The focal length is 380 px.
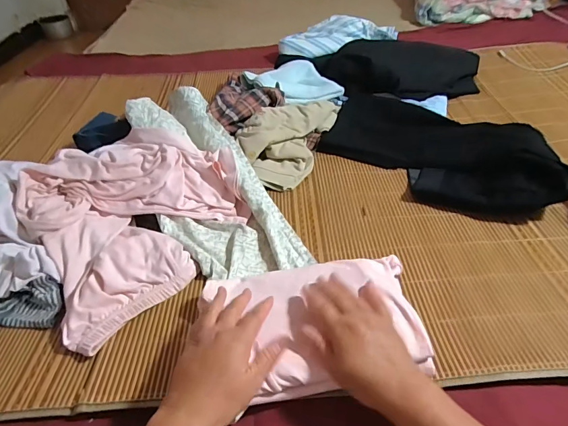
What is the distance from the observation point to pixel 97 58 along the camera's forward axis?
1226mm

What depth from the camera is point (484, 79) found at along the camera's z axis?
103.2cm

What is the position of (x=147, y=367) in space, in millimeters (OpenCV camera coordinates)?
(-170, 193, 472)

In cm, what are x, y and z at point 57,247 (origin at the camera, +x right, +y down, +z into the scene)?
(-34.2, 5.2, 57.1)

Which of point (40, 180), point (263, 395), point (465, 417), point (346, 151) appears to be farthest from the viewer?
point (346, 151)

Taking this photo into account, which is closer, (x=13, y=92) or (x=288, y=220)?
(x=288, y=220)

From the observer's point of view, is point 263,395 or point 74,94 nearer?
point 263,395

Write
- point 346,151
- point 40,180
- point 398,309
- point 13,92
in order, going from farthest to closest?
point 13,92 > point 346,151 > point 40,180 > point 398,309

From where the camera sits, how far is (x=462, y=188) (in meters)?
0.654

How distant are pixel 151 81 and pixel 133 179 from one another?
21.56 inches

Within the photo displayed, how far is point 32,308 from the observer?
0.536m

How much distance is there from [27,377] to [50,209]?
25.8 cm

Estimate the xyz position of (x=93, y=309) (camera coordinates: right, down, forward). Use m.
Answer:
(-0.255, 0.129, 0.506)

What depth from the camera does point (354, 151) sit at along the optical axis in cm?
80.0

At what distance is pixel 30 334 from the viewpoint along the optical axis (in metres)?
0.509

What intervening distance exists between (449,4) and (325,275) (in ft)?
4.031

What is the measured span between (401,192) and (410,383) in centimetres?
40.9

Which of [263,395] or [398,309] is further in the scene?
[398,309]

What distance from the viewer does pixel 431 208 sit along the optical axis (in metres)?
0.671

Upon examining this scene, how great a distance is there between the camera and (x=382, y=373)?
37.5 cm

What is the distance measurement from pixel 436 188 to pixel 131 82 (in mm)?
900

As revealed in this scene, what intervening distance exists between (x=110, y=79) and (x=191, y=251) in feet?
2.561

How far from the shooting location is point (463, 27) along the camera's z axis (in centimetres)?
128.9
